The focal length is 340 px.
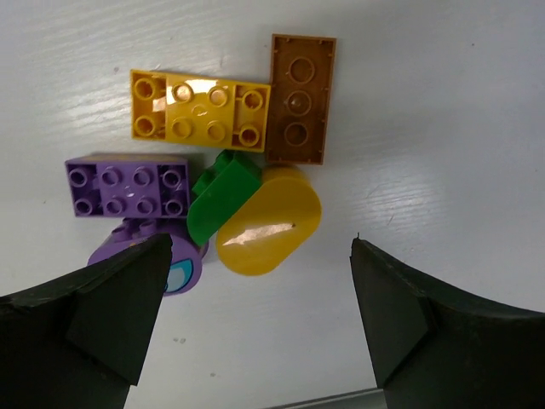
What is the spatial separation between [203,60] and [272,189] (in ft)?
0.251

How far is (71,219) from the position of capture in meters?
0.201

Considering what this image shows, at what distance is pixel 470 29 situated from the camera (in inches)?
6.86

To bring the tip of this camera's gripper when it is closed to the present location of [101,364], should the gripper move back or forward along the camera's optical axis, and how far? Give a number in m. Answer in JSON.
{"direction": "back", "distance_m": 0.057}

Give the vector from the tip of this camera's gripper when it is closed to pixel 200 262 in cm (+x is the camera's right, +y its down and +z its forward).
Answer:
(-3.3, 1.3, 3.2)

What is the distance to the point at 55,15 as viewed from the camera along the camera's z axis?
0.534 feet

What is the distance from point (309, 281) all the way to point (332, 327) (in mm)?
44

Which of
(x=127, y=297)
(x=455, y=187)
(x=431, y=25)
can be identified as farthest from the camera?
(x=455, y=187)

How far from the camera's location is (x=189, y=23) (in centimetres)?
16.7

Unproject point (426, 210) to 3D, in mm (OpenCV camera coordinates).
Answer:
(97, 2, 211)

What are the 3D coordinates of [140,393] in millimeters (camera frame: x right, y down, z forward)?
(-102, 143, 255)

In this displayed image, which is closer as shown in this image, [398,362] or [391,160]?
[398,362]

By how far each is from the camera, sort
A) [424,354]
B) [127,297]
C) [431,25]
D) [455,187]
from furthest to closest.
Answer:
[455,187] > [431,25] > [127,297] > [424,354]

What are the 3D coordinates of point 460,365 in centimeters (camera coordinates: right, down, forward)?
(3.5, 3.0, 6.2)

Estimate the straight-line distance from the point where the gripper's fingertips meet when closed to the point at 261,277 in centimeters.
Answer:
7.8

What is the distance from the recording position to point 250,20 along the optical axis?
168 mm

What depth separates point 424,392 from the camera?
0.078 meters

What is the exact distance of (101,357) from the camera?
0.092 m

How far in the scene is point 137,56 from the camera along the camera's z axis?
17.1 cm

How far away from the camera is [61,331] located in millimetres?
75

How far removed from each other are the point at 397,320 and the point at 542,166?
181 millimetres

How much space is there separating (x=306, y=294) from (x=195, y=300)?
7.6 cm

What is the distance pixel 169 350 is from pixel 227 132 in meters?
0.170

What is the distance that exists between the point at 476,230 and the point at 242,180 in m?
0.160

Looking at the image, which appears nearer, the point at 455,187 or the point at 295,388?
the point at 455,187

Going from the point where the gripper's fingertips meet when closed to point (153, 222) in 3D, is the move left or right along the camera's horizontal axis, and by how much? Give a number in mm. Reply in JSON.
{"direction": "left", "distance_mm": 58}

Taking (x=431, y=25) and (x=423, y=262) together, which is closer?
(x=431, y=25)
